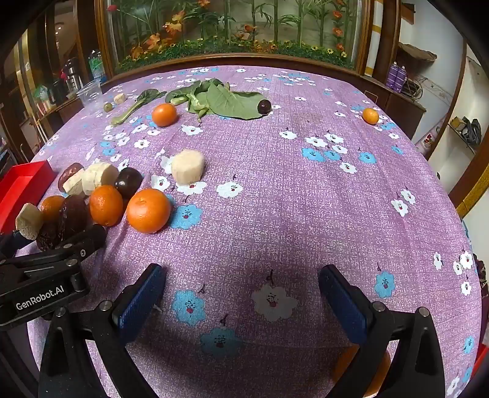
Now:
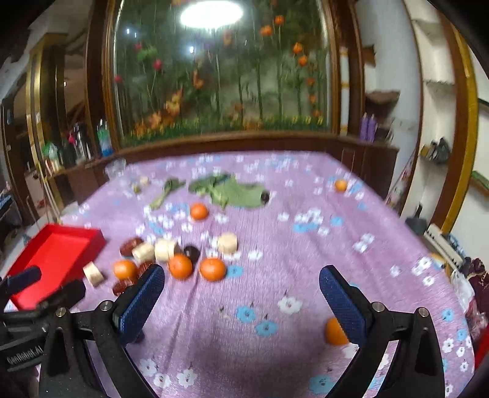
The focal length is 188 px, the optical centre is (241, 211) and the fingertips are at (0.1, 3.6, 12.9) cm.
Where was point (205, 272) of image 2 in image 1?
[131, 215]
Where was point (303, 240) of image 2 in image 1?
[316, 175]
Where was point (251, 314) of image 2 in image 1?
[198, 309]
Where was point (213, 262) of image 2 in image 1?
[145, 199]
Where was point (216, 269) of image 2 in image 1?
[149, 212]
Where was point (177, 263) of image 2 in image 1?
[97, 200]
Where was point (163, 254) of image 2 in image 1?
[91, 186]
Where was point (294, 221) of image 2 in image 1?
[303, 143]
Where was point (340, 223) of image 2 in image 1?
[372, 163]
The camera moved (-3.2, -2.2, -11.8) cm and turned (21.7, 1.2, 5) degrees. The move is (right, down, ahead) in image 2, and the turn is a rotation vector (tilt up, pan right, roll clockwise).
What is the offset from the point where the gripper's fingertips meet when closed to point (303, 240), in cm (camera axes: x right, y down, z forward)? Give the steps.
Same point in image 1: (316, 175)
Lens distortion: small
With the camera's turn undone = (316, 175) rotated by (-21.7, -1.2, -5) degrees = (311, 241)
Disparity in x = 311 − 303 = 8 px, too small to triangulate
Depth ≈ 28.8 cm
Right of the camera ≈ 10.0 cm
Down from the camera ≈ 4.6 cm
Offset = (right, down, depth) − fingertips = (10.0, 4.6, 28.8) − (0.1, 3.6, 12.9) = (9.9, 1.0, 15.9) cm
Between the fingers? no
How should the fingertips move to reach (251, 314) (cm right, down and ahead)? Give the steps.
Same point in image 1: (198, 309)
Lens distortion: noticeable, but triangulation still works here
With the camera's turn undone = (198, 309) rotated by (-21.7, -1.2, -5) degrees = (193, 436)
Disparity in y = 436 − 314 = 122 px
Pixels from centre = 436 − 211 = 225 px
Depth = (focal length × move down − pixels from centre × move ahead) / disparity = (188 × (-2.2) − 225 × (-11.8)) / 122 = (-413.6 − (-2655)) / 122 = 2241.4 / 122 = 18.4 cm
Right of the camera ≈ 1.1 cm
Down from the camera ≈ 11.3 cm
Offset = (right, down, depth) − fingertips = (1.1, 11.3, 18.4) − (0.1, 3.6, 12.9) = (1.0, 7.7, 5.5) cm
Between the fingers? no
